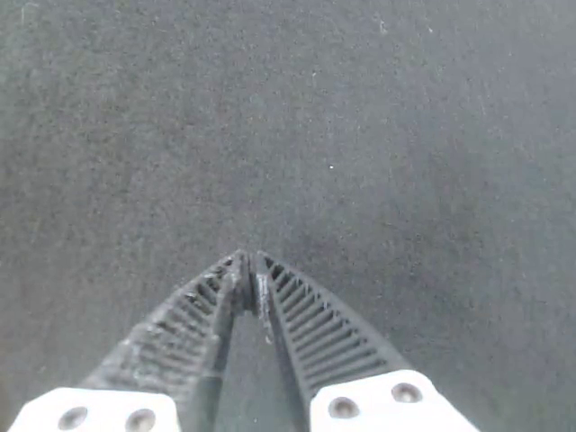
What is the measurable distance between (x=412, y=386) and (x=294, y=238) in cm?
9.8

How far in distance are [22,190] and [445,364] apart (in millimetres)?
182

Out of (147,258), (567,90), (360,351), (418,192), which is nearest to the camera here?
(360,351)

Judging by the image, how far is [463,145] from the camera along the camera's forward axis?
20.0 centimetres

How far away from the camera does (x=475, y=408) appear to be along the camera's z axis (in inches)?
6.59

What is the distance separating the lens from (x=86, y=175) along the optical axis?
0.165m

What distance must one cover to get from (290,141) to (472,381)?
0.127 meters

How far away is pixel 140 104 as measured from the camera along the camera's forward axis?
0.177m

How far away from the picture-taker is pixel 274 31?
0.653 feet

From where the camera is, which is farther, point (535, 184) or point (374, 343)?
point (535, 184)

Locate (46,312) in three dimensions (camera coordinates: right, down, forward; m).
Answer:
(-0.086, 0.037, 0.149)

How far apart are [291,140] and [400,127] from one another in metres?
0.054

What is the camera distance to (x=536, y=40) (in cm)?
22.5

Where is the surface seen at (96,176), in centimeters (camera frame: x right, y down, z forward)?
(-7.5, -1.4, 16.5)

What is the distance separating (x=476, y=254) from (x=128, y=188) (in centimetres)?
15.4

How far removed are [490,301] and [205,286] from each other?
0.134m

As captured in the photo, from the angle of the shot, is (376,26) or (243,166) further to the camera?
(376,26)

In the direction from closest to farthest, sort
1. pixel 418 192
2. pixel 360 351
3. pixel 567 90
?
pixel 360 351, pixel 418 192, pixel 567 90

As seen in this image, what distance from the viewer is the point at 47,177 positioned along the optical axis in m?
0.162

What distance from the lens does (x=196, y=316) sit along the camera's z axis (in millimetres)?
98

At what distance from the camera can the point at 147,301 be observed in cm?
15.5

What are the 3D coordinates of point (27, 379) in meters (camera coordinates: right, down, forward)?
(-0.089, 0.059, 0.142)

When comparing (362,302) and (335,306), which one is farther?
(362,302)
